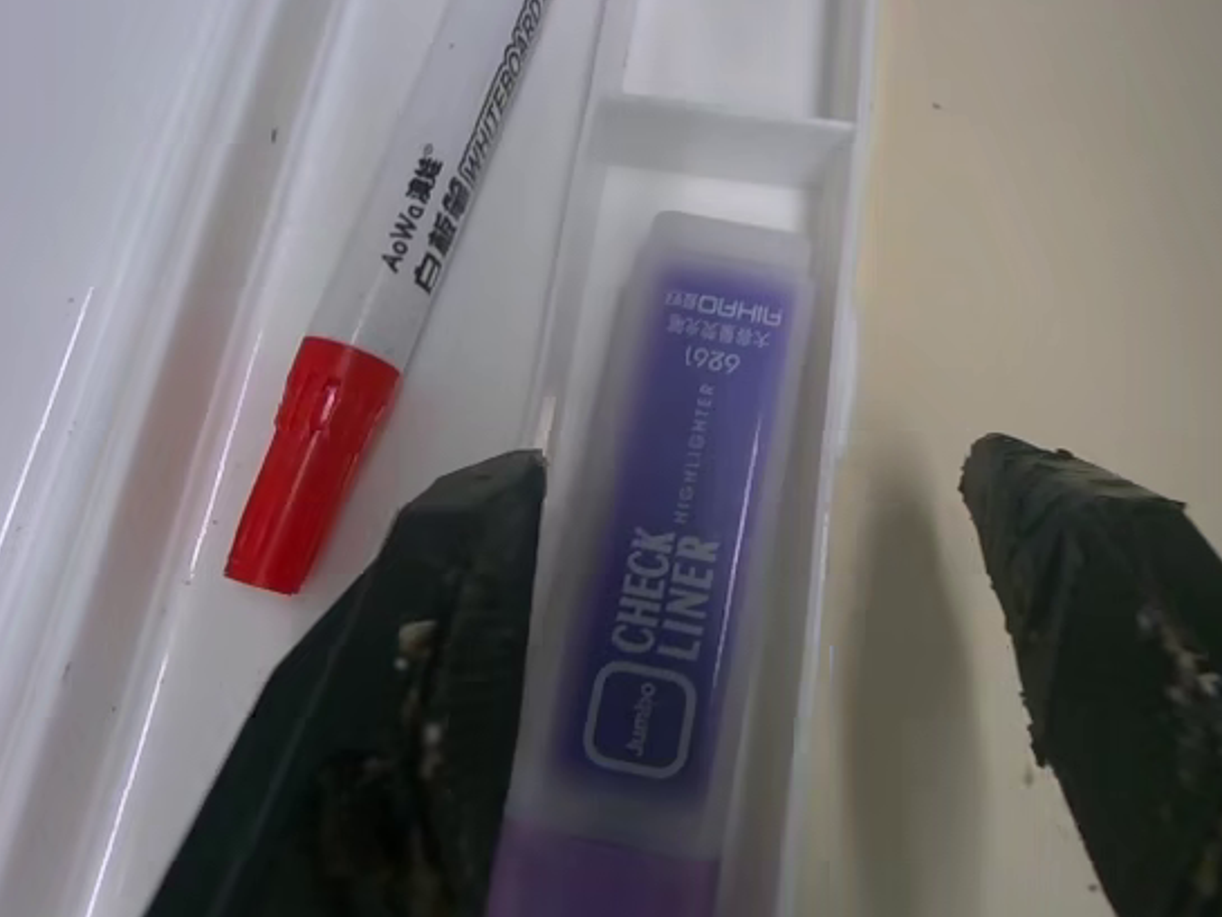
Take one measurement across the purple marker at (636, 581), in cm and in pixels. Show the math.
True size ~ 2.6 cm
Endpoints: (563, 565), (762, 609)
Apparent size = sqrt((762 - 563)**2 + (609 - 565)**2) = 204 px
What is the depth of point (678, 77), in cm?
16.0
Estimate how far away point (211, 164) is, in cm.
15.1
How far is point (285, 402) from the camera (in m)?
0.13
